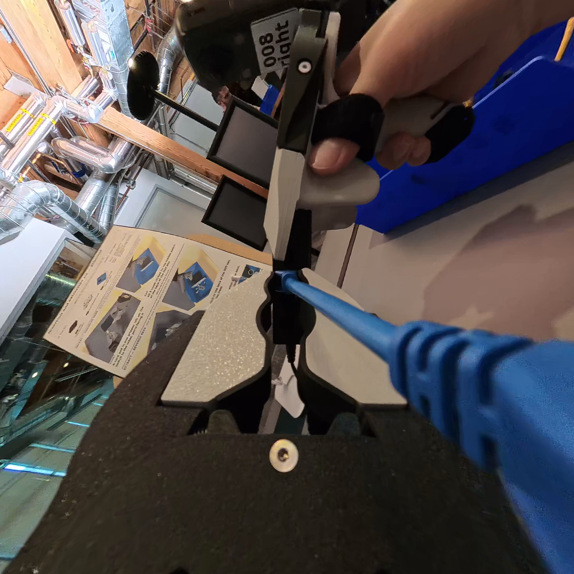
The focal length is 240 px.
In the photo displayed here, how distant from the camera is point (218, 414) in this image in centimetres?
6.0

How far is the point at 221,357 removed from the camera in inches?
2.97

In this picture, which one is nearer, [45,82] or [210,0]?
[210,0]

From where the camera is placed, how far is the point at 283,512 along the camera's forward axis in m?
0.042

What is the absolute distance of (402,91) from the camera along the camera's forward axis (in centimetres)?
12.5

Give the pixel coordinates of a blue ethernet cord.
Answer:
(341, 310)

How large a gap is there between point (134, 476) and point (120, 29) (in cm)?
357.3

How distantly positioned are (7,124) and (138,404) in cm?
355.0

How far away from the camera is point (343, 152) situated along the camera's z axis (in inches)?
4.76

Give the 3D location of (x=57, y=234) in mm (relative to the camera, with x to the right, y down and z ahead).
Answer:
(-2171, -500, 2282)

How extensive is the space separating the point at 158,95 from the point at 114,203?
2153 mm

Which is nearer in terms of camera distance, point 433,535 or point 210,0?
point 433,535

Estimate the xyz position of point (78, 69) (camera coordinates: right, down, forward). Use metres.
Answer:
(-2.114, -2.211, 2.444)

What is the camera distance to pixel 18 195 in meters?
2.058

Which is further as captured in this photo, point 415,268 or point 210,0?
point 415,268

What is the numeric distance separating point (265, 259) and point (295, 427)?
336mm

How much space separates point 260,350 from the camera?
0.256 feet

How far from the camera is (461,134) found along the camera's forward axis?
0.150 m
